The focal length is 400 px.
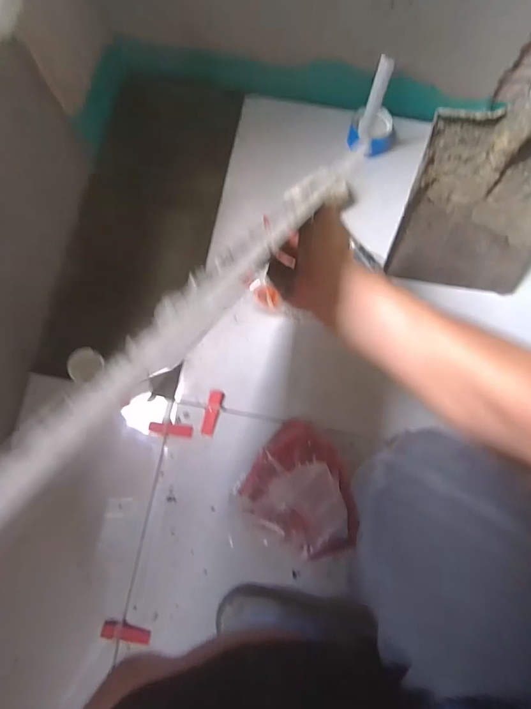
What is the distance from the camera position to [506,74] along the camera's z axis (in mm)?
657

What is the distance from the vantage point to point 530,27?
0.580m

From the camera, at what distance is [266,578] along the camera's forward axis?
24.36 inches

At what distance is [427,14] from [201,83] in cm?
36.4

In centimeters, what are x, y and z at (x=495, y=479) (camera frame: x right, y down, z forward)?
(12.8, 7.0, 22.6)

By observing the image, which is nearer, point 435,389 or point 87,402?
point 87,402

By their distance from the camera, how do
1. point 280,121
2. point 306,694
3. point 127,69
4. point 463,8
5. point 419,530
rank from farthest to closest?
1. point 280,121
2. point 127,69
3. point 463,8
4. point 306,694
5. point 419,530

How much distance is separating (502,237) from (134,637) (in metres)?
0.840

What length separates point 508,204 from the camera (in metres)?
0.609

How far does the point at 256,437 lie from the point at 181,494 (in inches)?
5.95

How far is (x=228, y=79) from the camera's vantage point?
71.5 cm

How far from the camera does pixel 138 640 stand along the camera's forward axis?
1.991ft

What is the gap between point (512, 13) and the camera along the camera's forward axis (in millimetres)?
561

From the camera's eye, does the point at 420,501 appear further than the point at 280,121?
No

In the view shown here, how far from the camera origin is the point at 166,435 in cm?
66.3

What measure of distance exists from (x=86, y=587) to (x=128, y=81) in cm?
81.6

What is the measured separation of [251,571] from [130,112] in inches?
30.04

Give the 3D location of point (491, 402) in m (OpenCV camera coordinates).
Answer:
(0.170, 0.036, 0.305)

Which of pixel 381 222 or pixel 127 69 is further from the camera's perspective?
pixel 381 222

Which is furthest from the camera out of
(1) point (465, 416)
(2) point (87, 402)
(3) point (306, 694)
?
(3) point (306, 694)

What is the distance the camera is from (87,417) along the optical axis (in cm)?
12.9

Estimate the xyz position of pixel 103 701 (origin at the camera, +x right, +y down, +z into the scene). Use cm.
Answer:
(-10.6, 22.6, 26.4)

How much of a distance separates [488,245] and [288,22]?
1.577 feet
